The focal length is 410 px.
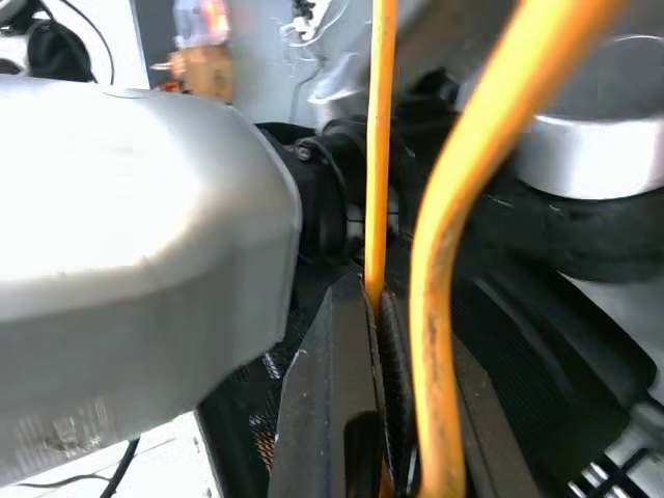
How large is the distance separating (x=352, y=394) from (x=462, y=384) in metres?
0.019

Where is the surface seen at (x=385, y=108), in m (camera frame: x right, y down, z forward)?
(0.012, -0.030, 0.087)

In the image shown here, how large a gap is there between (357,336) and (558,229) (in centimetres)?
19.0

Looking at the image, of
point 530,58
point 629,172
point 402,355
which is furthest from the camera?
point 629,172

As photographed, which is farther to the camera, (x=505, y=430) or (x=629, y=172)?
(x=629, y=172)

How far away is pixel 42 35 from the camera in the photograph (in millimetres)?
317

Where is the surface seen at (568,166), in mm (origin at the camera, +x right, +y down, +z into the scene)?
(119, -41, 201)

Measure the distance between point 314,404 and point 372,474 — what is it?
0.013 meters

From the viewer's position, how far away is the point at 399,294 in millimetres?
82

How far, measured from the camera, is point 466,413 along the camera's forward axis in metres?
0.062

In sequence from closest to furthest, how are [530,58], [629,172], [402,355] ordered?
[530,58] < [402,355] < [629,172]

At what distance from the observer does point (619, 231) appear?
0.652ft

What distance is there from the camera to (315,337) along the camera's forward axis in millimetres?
75

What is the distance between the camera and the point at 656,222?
0.192m

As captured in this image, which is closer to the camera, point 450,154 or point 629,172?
point 450,154

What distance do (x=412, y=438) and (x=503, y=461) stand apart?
0.013m

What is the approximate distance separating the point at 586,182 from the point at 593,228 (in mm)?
25

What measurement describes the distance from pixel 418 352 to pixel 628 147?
0.185m

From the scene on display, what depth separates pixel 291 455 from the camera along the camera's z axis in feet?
0.191

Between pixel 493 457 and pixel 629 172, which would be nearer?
pixel 493 457

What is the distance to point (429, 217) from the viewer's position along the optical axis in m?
0.057

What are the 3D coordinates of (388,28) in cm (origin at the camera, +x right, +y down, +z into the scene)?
(1.2, -4.5, 8.2)

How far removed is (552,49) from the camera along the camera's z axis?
0.049 m
